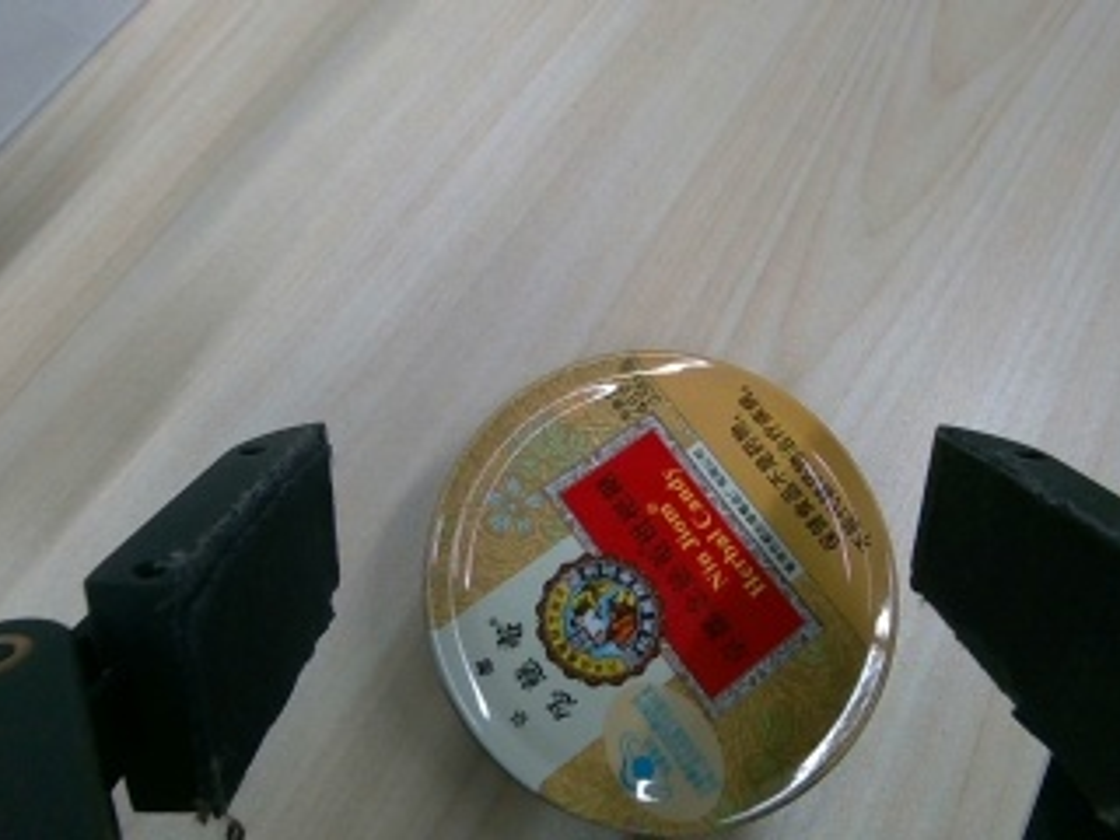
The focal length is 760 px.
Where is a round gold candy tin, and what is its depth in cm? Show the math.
Pixel: (659, 565)
Opposite edges: (428, 595), (894, 595)
Span in pixels = 894 - 428 = 466 px
Physical span ~ 6.8 cm
Depth = focal length * physical span / span in pixels = 760 * 6.8 / 466 = 11.1 cm
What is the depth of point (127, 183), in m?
0.15
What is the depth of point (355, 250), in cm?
15.1
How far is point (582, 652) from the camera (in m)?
0.11
